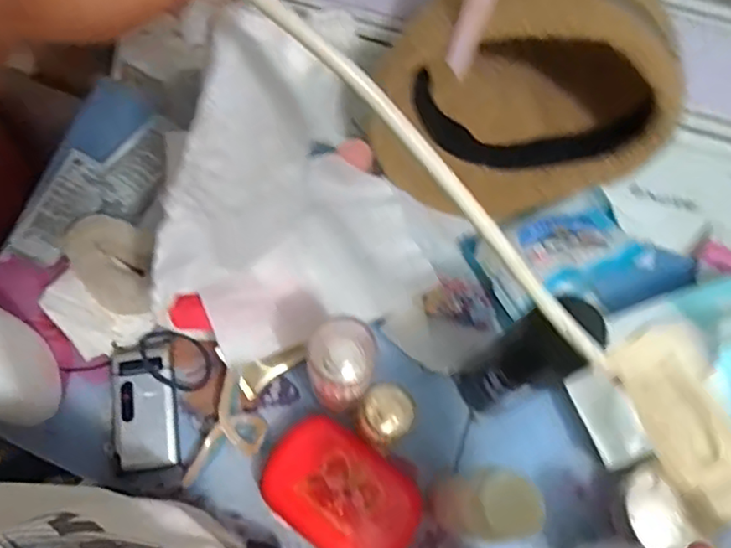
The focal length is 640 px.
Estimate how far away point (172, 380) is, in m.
0.547
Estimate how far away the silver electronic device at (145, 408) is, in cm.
54.1
